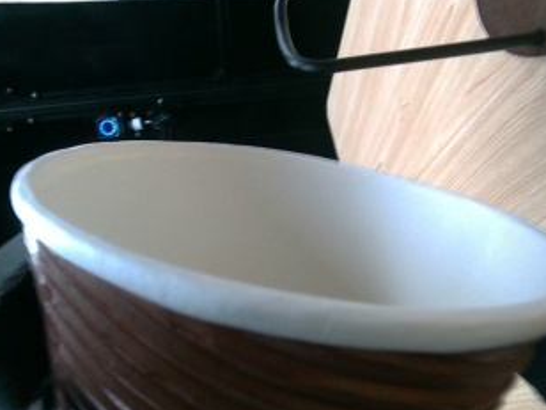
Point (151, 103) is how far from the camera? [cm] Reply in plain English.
From the viewpoint of this photo, point (151, 103) is 131.4 cm away.
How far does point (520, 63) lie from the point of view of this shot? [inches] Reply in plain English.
Point (520, 63) sits 8.7 in from the camera.
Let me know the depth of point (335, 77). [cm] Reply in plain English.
Point (335, 77) is at a depth of 56.1 cm.
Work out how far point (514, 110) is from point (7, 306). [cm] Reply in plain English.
A straight line from point (514, 110) to point (7, 306) would be 25.6 cm long.
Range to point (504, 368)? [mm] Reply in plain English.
Point (504, 368) is at a depth of 55 mm.
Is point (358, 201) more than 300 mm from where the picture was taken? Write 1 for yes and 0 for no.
0
